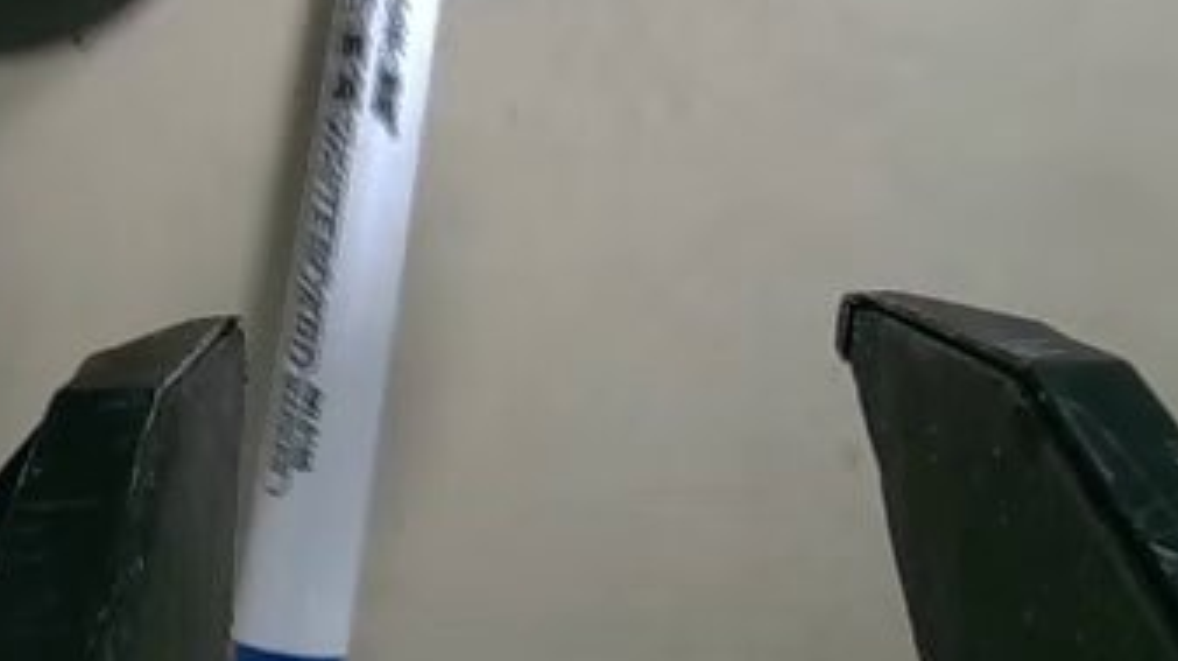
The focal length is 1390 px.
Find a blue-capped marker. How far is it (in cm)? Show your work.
Pixel: (354, 211)
Endpoints: (299, 215), (406, 232)
Span in pixels = sqrt((406 - 299)^2 + (232 - 215)^2) = 108 px
True span ≈ 1.3 cm
Depth = focal length * true span / span in pixels = 1390 * 1.3 / 108 = 16.7 cm
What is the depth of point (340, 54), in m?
0.173
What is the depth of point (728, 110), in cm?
17.7
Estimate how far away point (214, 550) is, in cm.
8.9
